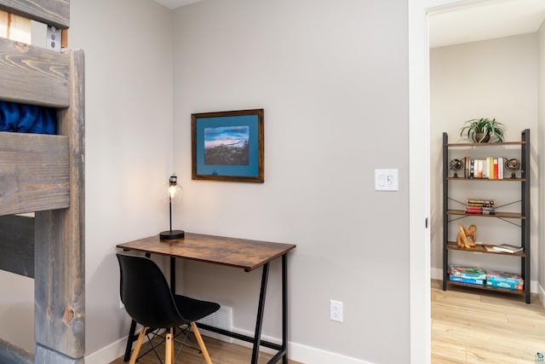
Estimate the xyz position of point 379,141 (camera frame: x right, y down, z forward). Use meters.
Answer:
(0.62, -0.23, 2.05)

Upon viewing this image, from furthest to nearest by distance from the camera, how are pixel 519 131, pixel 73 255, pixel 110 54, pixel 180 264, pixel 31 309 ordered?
1. pixel 519 131
2. pixel 180 264
3. pixel 110 54
4. pixel 31 309
5. pixel 73 255

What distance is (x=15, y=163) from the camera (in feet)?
2.60

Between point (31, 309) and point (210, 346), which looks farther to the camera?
point (210, 346)

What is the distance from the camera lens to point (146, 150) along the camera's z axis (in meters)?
2.58

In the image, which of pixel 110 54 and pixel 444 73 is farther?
pixel 444 73

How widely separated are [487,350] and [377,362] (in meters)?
0.95

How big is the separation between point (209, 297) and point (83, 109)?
203 cm

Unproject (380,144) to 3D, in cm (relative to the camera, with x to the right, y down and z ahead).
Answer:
(63, -22, 205)

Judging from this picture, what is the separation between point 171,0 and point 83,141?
2.15m

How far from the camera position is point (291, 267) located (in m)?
2.32

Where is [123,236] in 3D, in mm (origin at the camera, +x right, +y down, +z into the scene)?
(-1027, 375, 2418)

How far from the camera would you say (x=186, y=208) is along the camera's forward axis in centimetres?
275

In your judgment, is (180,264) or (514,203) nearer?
(180,264)

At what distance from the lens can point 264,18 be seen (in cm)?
239

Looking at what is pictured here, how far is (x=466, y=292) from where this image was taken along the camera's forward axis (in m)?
3.60

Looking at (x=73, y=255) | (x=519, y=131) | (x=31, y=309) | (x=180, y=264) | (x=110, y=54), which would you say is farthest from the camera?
(x=519, y=131)

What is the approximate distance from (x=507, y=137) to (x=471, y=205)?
30.6 inches

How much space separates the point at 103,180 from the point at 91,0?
112 centimetres

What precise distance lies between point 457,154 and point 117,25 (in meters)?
3.53

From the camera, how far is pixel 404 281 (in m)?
1.99

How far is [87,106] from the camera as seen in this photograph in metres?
2.18

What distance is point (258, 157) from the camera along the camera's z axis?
2406mm
